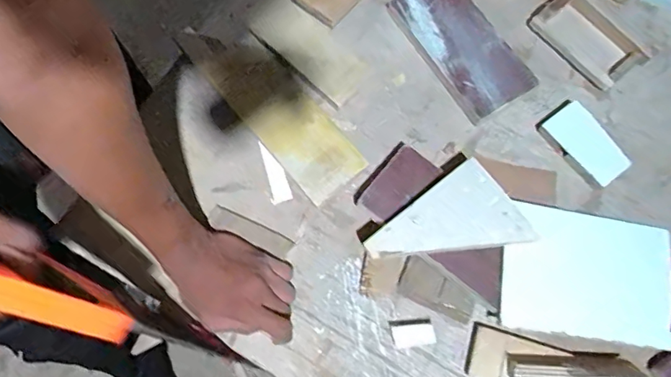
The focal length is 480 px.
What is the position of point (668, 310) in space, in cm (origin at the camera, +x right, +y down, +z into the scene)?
(34.9, 12.8, 50.8)

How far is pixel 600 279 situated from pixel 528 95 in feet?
0.74

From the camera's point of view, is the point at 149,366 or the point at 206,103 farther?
the point at 149,366

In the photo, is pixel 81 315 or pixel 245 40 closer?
pixel 81 315

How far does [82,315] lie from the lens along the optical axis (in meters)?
0.36

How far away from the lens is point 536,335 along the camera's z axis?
50.0 centimetres

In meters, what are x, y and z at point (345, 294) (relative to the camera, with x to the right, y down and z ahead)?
(0.011, 0.116, 0.529)

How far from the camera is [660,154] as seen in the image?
1.868ft

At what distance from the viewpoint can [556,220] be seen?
0.54 m

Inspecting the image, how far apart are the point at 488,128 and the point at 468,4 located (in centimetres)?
16.9

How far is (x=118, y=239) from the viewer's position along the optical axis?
0.55m

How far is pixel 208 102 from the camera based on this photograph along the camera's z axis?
599 millimetres

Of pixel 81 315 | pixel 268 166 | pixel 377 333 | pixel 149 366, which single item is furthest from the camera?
pixel 149 366

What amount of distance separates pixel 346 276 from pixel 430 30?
0.32m

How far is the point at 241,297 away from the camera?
0.47m

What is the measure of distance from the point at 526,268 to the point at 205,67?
460 millimetres

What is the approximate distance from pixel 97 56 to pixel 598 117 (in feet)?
1.78

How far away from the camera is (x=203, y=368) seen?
1.18 metres

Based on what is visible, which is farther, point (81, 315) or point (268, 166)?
point (268, 166)

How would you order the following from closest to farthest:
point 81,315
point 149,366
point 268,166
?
point 81,315 < point 268,166 < point 149,366

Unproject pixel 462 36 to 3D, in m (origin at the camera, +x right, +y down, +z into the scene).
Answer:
(0.157, -0.188, 0.597)

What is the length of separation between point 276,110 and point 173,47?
16.3 centimetres

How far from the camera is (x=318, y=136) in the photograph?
0.57 metres
